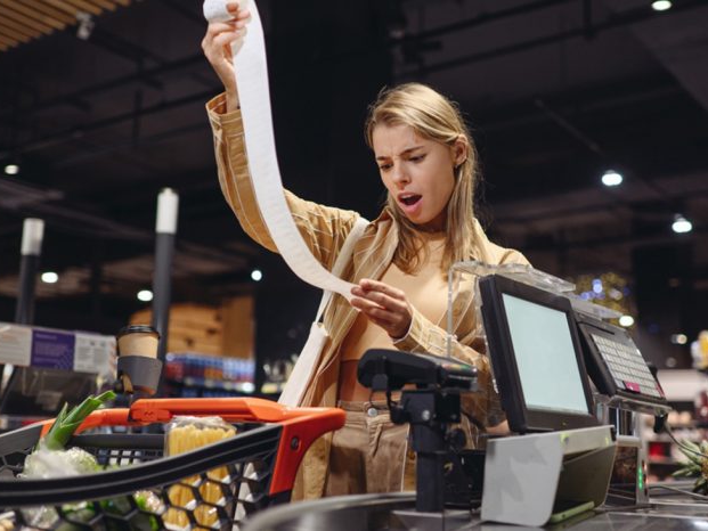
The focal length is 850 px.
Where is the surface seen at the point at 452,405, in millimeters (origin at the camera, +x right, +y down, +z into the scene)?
(123, 176, 1067)

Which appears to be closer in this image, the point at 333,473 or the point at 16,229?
the point at 333,473

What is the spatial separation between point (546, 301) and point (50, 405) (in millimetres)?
3254

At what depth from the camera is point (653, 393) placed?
1.66m

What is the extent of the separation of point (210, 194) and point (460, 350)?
1138 cm

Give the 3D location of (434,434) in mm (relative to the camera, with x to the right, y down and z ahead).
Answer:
(100, 209, 1046)

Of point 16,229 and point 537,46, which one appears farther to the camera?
point 16,229

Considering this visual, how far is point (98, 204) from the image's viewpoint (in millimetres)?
13247

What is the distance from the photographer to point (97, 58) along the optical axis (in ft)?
29.3

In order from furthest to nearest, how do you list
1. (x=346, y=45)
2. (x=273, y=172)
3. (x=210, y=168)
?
(x=210, y=168) → (x=346, y=45) → (x=273, y=172)

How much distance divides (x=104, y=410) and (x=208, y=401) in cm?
34

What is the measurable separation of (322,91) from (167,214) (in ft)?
10.2

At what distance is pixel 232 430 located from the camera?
1.19 metres

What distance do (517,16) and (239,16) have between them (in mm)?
6928

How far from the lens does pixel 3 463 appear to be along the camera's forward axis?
4.51 ft

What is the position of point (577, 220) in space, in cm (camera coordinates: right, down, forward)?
(348, -70, 1321)

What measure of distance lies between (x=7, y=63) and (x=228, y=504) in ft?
29.6

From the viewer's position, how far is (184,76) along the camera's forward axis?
925cm

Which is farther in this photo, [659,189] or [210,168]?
[210,168]

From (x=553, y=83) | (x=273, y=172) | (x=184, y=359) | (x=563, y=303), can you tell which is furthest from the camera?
(x=184, y=359)

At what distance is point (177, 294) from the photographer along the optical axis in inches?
700

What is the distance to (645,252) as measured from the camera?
13954 millimetres

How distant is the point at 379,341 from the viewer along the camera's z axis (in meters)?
1.71
